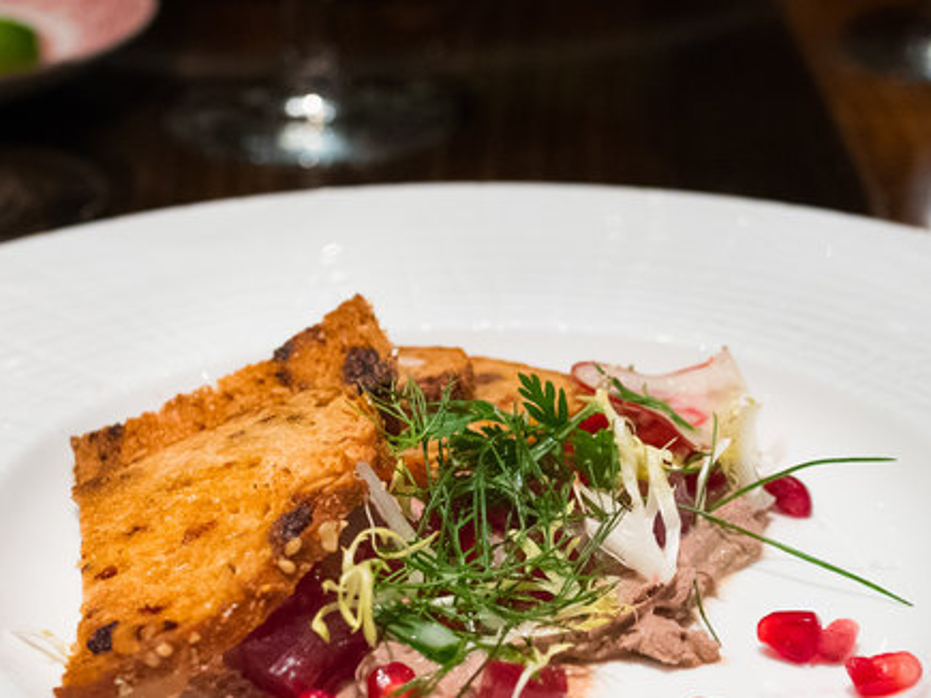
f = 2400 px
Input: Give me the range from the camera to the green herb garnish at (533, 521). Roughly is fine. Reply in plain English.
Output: The camera is 43 cm from the green herb garnish at (533, 521).
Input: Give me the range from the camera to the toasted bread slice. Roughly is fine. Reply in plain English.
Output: The camera is 40 cm from the toasted bread slice.
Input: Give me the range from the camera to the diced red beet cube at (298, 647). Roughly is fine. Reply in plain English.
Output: The camera is 39 cm from the diced red beet cube at (298, 647).
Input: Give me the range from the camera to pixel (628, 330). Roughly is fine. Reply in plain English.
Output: The camera is 47 cm from pixel (628, 330).
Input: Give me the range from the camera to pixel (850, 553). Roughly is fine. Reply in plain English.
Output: The camera is 43 cm from pixel (850, 553).
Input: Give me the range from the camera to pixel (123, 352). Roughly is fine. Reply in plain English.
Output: The camera is 45 cm from pixel (123, 352).
